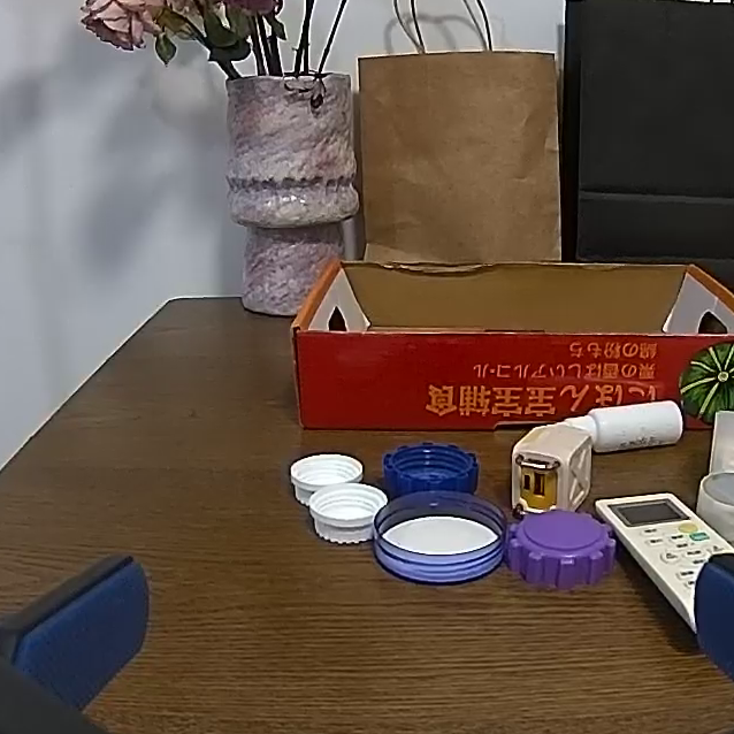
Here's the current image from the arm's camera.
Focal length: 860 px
(1) Please determine how far apart the white bottle at column 631, row 429 and the purple cap at column 562, row 550 are.
Solution: 16.0cm.
(2) Please determine how far apart the red cardboard box at column 533, row 377 and the black bag at column 688, row 147 are.
Solution: 38.4cm.
(3) Please determine how far apart the dark blue cap at column 429, row 469 and the brown bag at column 458, row 159 are.
Solution: 45.3cm.
(4) Please determine how far apart the beige charger at column 550, row 469 and the blue lid at column 441, row 535 are.
Solution: 6.9cm.
(5) Is the purple cap at column 562, row 550 small enough across to fit a 9cm opening? (yes/no)
Solution: Yes.
